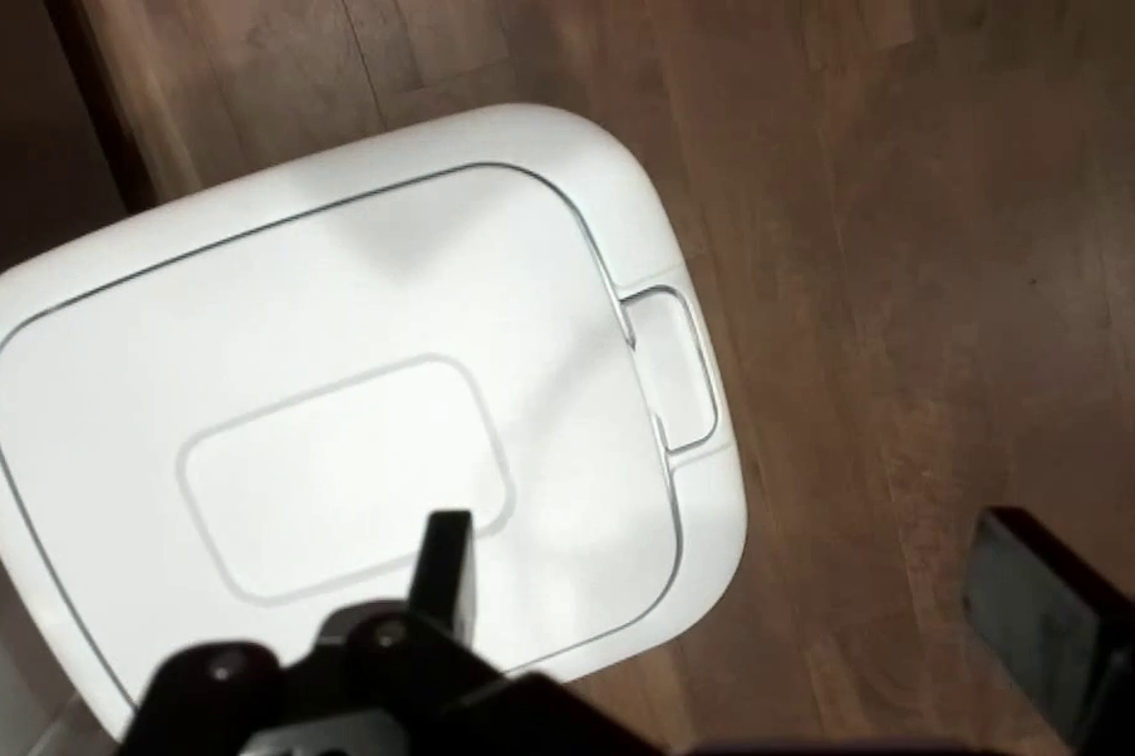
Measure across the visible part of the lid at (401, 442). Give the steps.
Real span ≈ 31.5 cm
Opposite edges: (47, 562), (635, 364)
Apparent span = sqrt((635 - 47)^2 + (562 - 364)^2) = 620 px
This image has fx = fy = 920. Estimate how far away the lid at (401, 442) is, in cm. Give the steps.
Distance = focal length * real span / apparent span = 920 * 31.5 / 620 = 46.7 cm
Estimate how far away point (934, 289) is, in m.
1.106
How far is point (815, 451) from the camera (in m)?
1.154
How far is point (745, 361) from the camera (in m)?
1.114
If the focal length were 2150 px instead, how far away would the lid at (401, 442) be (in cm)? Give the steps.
Distance = focal length * real span / apparent span = 2150 * 31.5 / 620 = 109.2 cm
